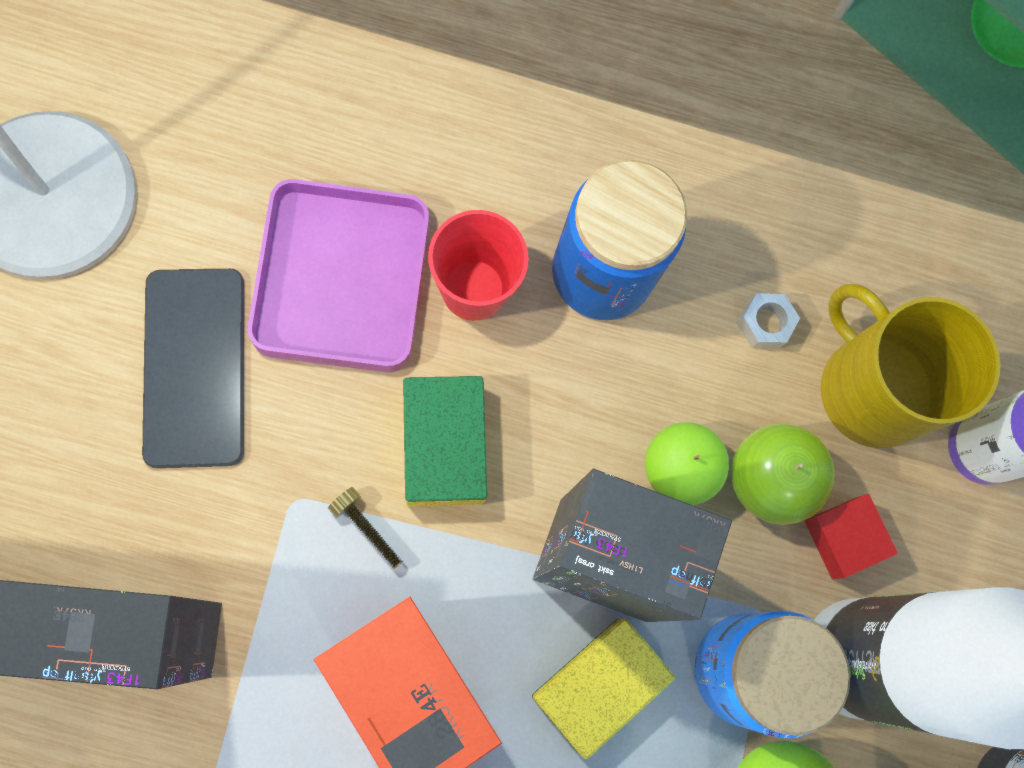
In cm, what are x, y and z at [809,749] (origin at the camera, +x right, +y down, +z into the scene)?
(20.6, 25.3, 82.7)

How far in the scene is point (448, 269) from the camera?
3.005ft

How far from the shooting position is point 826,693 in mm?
771

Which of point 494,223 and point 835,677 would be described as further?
point 494,223

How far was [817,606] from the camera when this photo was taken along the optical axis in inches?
35.34

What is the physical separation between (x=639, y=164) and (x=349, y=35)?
29.8cm

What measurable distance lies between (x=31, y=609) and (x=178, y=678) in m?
0.102

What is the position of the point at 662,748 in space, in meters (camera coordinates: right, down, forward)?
(0.109, 0.265, 0.868)

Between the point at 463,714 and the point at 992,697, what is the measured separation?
0.287 metres

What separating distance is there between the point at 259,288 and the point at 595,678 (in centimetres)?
37.8

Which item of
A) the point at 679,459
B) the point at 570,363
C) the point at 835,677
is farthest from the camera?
the point at 570,363

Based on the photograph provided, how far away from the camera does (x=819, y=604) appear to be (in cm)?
89.8

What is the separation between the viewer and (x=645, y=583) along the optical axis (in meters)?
0.712

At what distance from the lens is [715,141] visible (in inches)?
38.13

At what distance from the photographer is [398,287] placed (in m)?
0.921

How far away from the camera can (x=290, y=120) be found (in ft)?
3.104
